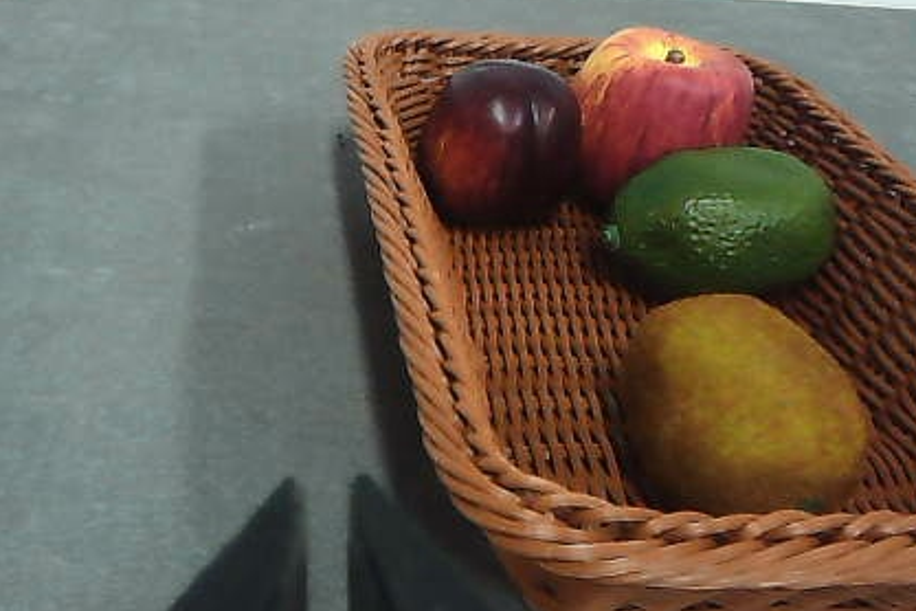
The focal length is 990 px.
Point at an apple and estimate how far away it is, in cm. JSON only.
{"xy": [660, 91], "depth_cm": 37.2}
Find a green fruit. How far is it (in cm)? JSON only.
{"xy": [739, 216], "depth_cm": 33.5}
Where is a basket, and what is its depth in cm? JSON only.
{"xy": [515, 319], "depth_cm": 34.8}
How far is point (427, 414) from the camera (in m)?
0.227
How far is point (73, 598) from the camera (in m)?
0.246
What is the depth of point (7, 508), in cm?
26.8
